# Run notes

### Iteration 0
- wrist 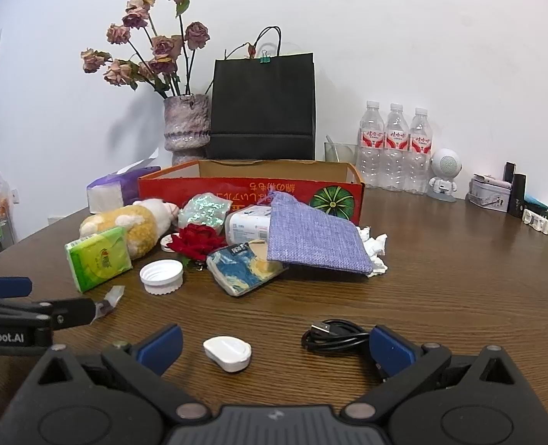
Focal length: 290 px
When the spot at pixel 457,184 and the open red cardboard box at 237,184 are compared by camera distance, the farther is the spot at pixel 457,184.
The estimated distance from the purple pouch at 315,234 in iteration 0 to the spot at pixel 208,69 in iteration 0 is 70.3 centimeters.

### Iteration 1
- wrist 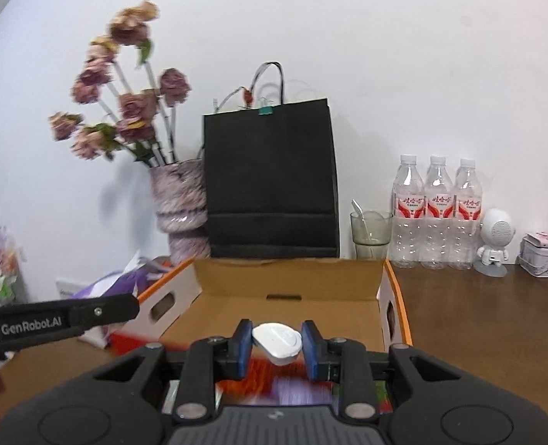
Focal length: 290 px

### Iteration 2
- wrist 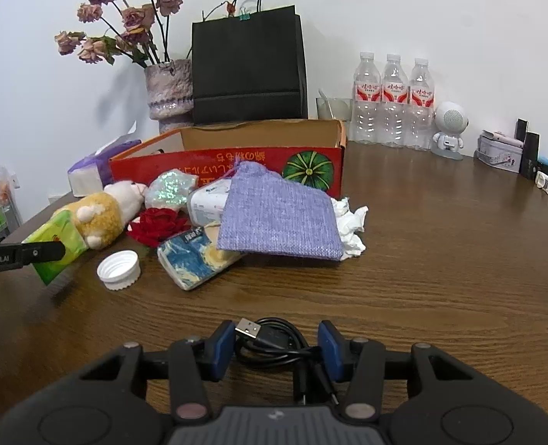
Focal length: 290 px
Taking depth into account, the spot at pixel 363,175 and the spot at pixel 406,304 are 28.6 centimeters apart.
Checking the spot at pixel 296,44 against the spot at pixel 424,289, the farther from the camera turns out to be the spot at pixel 296,44.
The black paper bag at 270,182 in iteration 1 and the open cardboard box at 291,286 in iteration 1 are 19.0 centimeters apart.
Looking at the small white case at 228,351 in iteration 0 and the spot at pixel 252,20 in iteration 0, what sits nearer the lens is the small white case at 228,351 in iteration 0.

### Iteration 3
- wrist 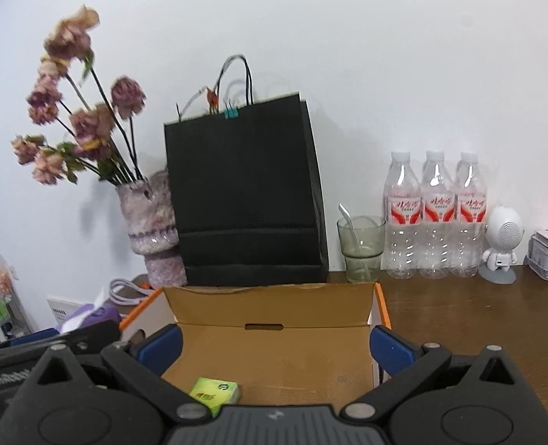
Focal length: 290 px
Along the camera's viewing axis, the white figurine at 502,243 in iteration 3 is 38.5 centimeters out.
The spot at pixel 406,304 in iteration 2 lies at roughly 18.6 centimeters from the camera.
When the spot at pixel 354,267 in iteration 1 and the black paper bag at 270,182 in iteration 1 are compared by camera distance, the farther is the black paper bag at 270,182 in iteration 1.
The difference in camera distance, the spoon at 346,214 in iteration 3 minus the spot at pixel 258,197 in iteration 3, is 7.8 centimeters.
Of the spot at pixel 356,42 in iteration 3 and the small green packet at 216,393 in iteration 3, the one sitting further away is the spot at pixel 356,42 in iteration 3.
